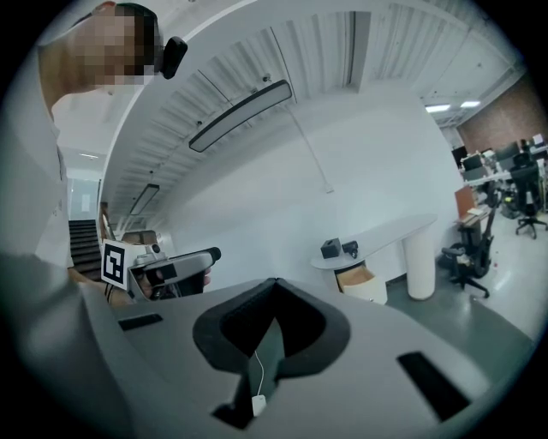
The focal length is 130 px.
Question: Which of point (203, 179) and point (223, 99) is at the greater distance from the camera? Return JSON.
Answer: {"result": "point (203, 179)"}

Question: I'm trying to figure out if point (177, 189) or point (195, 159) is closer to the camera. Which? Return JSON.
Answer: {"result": "point (195, 159)"}

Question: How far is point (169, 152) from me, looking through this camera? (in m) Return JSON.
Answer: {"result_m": 1.37}

